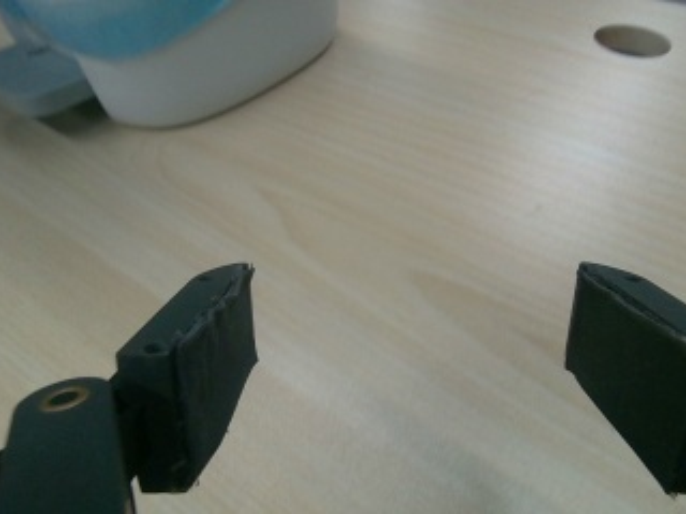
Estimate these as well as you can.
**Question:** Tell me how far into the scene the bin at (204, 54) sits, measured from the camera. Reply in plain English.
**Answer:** The bin at (204, 54) lies at roughly 241mm from the camera.

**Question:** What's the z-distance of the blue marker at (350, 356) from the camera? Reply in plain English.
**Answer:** I can't answer that: there isn't a blue marker in the photo.

